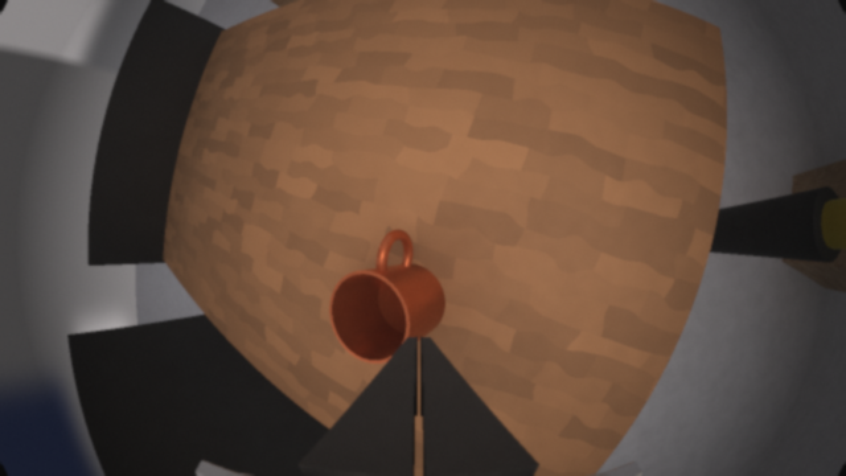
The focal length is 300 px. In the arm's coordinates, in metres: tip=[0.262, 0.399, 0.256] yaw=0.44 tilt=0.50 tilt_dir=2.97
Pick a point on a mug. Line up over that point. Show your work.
Mug: pixel (380, 310)
Going straight down, the gripper lands at: (489, 291)
Gap right in the image ~ -0.126 m
Gap up in the image ~ -0.030 m
Image right, in the arm's axes = (cos(yaw), sin(yaw)) = (cos(0.44), sin(0.44)) = (0.905, 0.426)
Image up, in the arm's axes = (-sin(yaw), cos(yaw)) = (-0.426, 0.905)
Move = gap right * image right + gap up * image up = -0.126 * (0.905, 0.426) + (-0.030) * (-0.426, 0.905) = (-0.101, -0.081) m
New position = tip + move = (0.262, 0.399) + (-0.101, -0.081) = (0.161, 0.318) m
Length of the move = sqrt((-0.101)**2 + (-0.081)**2) = 0.129 m
Lined up to begin with (within 0.02 m)? 0.129 >= 0.02, so no
